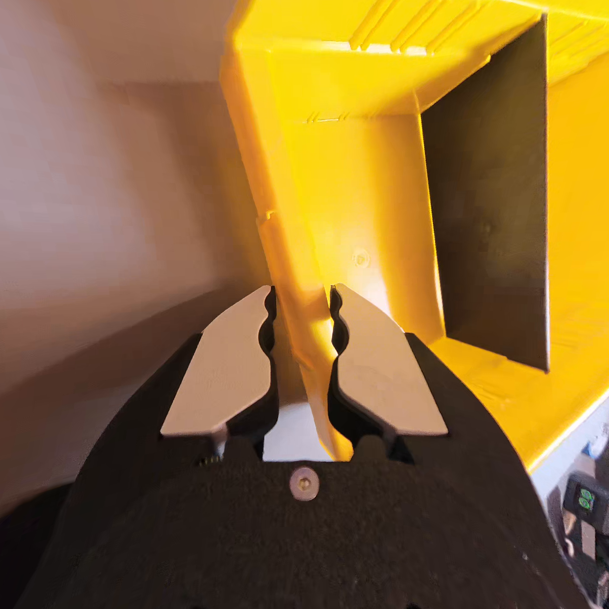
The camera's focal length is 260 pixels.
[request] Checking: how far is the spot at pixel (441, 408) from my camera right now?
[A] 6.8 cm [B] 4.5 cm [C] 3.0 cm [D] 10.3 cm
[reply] A
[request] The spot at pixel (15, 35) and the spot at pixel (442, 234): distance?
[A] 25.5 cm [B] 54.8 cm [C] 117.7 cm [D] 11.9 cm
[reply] A
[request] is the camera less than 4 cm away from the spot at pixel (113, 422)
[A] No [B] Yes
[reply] A
